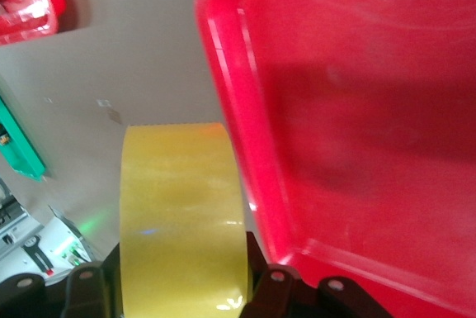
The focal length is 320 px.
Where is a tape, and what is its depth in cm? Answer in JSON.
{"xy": [183, 243], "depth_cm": 12.9}
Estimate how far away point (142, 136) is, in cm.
15.8
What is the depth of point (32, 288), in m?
0.10
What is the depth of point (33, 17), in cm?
46.2
